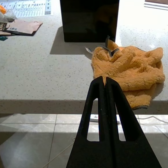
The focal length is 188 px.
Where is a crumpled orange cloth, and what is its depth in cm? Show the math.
Location: (130, 70)
Edge pixels: (93, 69), (163, 81)
Size in pixels = √((163 - 93)² + (81 - 69)²) = 71 px
Actual size ≈ 13.8 cm
Distance = focal length × actual size / size in pixels = 188 × 13.8 / 71 = 36.5 cm
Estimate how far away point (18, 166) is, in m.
1.209
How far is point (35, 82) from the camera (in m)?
0.367
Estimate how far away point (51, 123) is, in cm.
145.2
